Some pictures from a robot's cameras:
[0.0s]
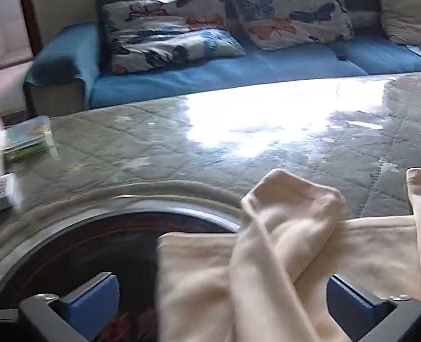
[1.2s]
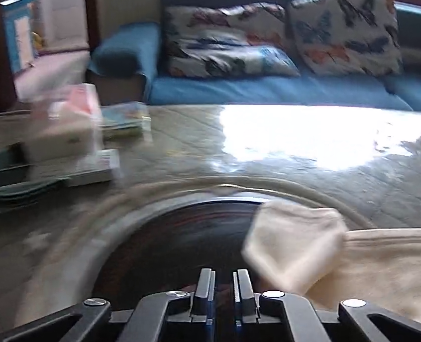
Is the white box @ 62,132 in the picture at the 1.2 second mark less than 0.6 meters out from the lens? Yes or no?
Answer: Yes
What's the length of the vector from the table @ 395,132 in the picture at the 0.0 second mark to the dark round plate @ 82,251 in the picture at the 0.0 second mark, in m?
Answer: 0.36 meters
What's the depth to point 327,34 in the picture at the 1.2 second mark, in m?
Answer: 1.77 meters
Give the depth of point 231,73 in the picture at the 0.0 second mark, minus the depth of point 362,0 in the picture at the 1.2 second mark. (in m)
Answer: -0.27 meters
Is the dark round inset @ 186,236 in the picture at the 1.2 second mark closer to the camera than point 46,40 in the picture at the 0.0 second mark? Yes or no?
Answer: Yes
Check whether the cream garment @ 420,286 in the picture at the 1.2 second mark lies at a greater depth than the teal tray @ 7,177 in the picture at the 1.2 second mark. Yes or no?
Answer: No
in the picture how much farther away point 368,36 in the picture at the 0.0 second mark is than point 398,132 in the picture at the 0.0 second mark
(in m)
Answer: 1.46 meters
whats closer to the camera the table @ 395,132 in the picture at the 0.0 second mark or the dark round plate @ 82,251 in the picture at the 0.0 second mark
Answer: The dark round plate
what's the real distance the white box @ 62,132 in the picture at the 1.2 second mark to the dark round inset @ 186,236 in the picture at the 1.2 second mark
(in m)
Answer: 0.19 meters
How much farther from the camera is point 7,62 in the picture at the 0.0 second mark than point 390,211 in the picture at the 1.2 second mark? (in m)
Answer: 3.02 meters
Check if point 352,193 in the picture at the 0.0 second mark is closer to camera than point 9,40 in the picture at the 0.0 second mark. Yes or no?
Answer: Yes
